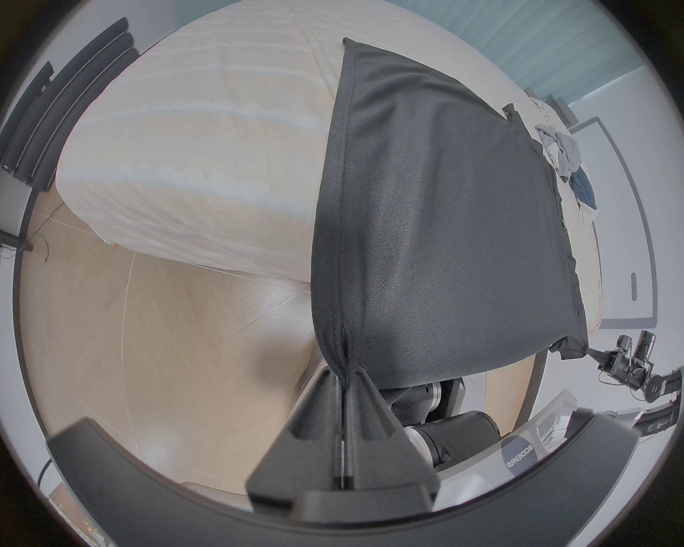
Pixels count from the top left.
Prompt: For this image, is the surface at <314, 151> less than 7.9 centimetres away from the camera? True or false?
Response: False.

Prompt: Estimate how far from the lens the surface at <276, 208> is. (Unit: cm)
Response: 13.3 centimetres.

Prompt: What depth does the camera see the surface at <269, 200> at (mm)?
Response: 129 millimetres.

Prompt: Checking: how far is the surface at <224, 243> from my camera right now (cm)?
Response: 18.0 centimetres.

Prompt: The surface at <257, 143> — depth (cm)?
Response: 12.0 centimetres.

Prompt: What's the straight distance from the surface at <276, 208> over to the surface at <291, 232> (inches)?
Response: 1.0 inches.

